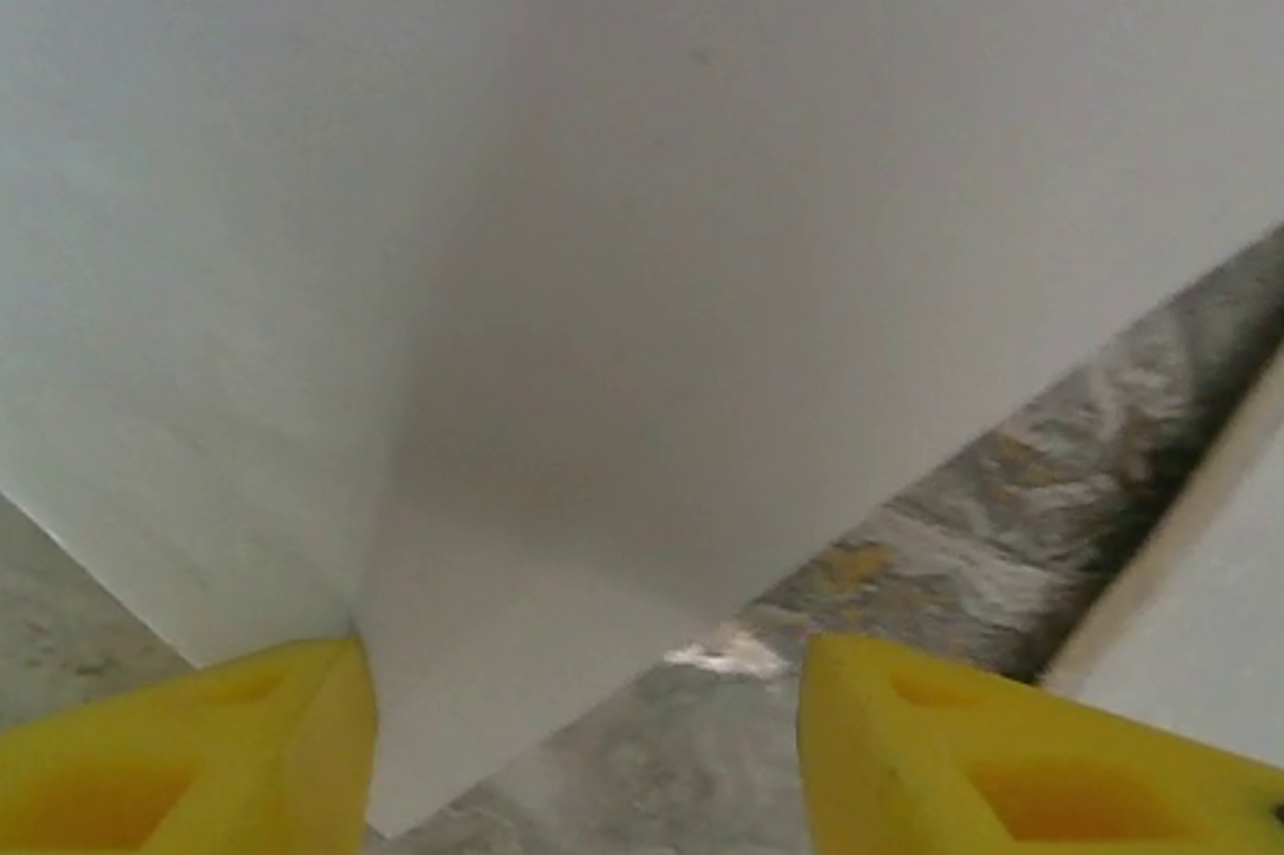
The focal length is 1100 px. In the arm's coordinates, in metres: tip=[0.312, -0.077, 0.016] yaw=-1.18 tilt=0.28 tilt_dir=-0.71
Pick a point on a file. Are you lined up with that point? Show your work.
File: pixel (553, 169)
Spot straight below the gripper: (570, 666)
Offset right in the picture ~ -0.001 m
Offset up in the picture ~ 0.045 m
Picture right, in the arm's axes = (cos(yaw), sin(yaw)) = (cos(-1.18), sin(-1.18)) = (0.381, -0.925)
Picture up, in the arm's axes = (-sin(yaw), cos(yaw)) = (0.925, 0.381)
Move = offset right * picture right + offset up * picture up = -0.001 * (0.381, -0.925) + 0.045 * (0.925, 0.381) = (0.041, 0.018) m
Goal = tip + move = (0.312, -0.077) + (0.041, 0.018) = (0.353, -0.059) m
Distance to move = sqrt(0.041**2 + 0.018**2) = 0.045 m
Lined up (within 0.02 m)? 0.045 >= 0.02, so no
